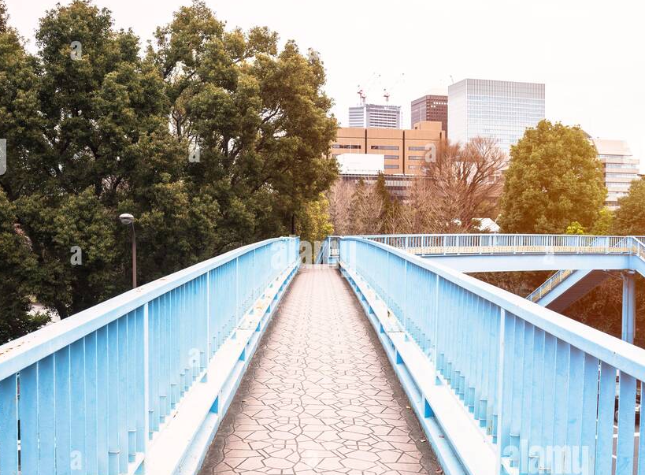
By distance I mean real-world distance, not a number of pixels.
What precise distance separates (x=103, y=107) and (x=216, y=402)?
2362 centimetres

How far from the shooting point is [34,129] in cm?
2613

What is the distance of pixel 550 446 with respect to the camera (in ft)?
9.80

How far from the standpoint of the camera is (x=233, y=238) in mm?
31672

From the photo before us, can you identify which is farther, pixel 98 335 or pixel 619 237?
pixel 619 237

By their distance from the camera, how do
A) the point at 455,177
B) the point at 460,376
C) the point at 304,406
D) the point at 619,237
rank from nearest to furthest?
the point at 460,376
the point at 304,406
the point at 619,237
the point at 455,177

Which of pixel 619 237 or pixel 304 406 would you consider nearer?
pixel 304 406

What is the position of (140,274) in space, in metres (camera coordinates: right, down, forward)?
(-7.80, 1.60, 29.29)

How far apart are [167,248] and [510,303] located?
26568mm

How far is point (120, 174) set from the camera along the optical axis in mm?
28773

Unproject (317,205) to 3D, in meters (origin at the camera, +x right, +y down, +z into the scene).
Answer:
(-0.35, -2.26, 50.57)

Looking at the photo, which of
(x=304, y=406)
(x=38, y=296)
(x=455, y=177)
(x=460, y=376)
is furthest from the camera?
(x=455, y=177)

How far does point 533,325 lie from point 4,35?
28571mm

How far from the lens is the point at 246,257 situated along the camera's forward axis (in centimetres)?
961

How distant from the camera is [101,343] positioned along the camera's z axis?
3.09m

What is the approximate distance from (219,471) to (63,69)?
25.4 m

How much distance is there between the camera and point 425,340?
6.52m

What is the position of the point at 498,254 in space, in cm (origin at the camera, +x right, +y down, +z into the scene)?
(999, 101, 3928)

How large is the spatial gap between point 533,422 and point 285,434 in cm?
277

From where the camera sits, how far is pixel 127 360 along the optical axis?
11.5 ft

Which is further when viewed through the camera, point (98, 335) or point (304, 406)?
point (304, 406)

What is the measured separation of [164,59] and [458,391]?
33105 mm

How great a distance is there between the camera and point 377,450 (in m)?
5.18
